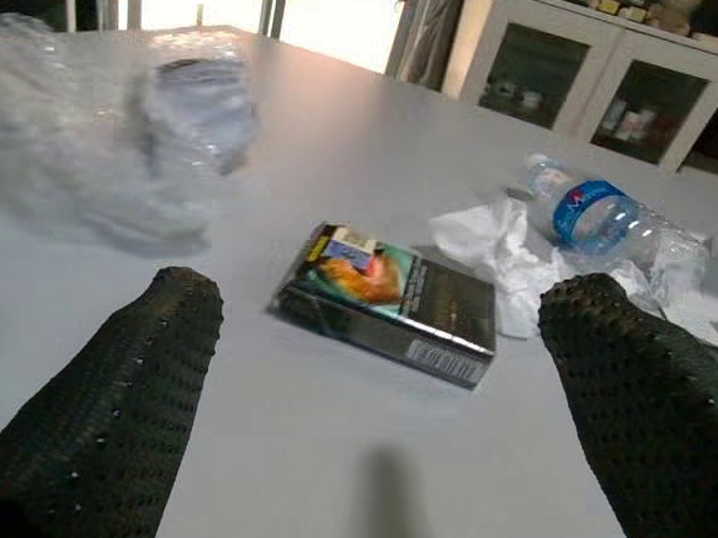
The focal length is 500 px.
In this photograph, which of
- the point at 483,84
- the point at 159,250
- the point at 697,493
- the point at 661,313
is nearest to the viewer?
the point at 697,493

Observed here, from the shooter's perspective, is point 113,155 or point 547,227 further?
point 547,227

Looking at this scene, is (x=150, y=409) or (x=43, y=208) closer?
(x=150, y=409)

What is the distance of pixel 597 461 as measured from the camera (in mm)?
83

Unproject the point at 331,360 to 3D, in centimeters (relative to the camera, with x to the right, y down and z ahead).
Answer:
(-1.0, 3.5, 19.3)

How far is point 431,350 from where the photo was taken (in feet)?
0.654

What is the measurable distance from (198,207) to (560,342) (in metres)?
0.177

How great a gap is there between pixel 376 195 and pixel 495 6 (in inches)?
40.84

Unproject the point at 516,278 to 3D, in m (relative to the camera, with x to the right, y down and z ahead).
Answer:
(0.079, 0.005, 0.251)

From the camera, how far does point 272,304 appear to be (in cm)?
20.9

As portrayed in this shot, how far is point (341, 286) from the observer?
206 mm

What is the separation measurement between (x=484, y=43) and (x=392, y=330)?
1.187 m

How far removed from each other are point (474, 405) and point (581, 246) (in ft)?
0.630

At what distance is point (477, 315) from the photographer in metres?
0.213

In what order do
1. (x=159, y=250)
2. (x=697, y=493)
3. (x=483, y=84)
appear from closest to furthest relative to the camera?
1. (x=697, y=493)
2. (x=159, y=250)
3. (x=483, y=84)

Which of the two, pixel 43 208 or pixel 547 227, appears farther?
pixel 547 227

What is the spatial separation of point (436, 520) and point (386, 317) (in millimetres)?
76

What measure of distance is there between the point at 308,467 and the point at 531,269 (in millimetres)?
158

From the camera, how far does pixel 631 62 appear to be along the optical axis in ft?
3.960

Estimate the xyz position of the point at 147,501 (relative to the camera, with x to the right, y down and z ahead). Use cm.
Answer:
(-2.9, 3.2, 6.9)

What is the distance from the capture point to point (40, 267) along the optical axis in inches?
7.45

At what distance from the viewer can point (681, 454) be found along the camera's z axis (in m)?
0.065

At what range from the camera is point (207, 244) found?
22.8cm
